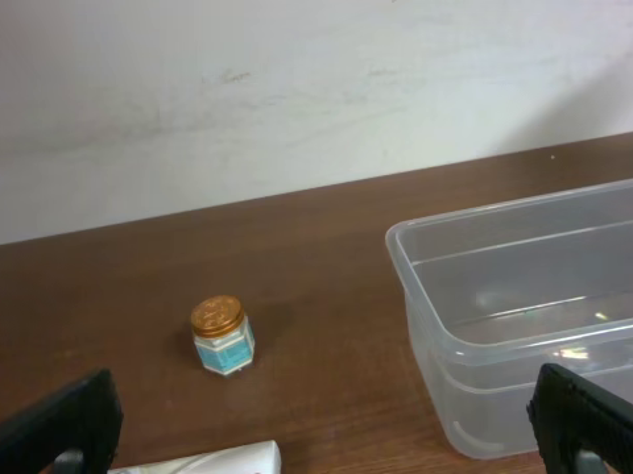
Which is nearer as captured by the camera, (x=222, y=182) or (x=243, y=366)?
(x=243, y=366)

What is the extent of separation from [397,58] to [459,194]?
0.194 metres

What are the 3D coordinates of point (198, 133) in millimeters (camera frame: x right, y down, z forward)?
(-157, -138, 574)

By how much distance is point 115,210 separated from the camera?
612 millimetres

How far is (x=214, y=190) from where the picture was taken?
613 mm

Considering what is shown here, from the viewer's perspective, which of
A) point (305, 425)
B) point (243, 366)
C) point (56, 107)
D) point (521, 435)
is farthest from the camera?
point (56, 107)

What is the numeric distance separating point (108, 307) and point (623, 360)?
43.5cm

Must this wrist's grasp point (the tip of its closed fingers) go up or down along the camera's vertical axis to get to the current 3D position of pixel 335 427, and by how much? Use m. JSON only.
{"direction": "down", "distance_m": 0.092}

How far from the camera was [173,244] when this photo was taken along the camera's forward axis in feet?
1.766

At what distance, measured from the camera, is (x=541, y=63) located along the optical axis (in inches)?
22.45

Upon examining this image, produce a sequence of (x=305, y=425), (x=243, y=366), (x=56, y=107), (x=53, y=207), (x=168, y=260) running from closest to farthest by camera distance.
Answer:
1. (x=305, y=425)
2. (x=243, y=366)
3. (x=168, y=260)
4. (x=56, y=107)
5. (x=53, y=207)

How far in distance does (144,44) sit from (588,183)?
56.5cm

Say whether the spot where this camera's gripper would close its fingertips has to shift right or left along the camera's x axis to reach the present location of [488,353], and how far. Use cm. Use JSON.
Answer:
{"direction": "right", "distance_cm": 7.7}

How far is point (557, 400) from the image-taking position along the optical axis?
0.084m

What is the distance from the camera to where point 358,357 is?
1.083 feet

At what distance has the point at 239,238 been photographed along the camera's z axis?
52.6 cm

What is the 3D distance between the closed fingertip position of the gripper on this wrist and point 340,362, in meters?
0.243

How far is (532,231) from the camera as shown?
1.014ft

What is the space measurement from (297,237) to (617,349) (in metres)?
0.356

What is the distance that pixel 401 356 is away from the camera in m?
0.324

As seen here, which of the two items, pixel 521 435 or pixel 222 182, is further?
pixel 222 182

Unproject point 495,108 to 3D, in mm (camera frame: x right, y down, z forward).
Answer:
(252, -181, 594)

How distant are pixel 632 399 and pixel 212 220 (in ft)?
1.595

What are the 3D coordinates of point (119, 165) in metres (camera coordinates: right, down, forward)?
(-0.266, -0.097, 0.584)

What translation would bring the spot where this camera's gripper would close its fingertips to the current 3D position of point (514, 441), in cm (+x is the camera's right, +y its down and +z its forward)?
(11.0, 8.2, 14.1)

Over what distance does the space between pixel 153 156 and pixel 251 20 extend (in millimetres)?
217

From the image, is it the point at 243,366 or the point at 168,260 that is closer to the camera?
the point at 243,366
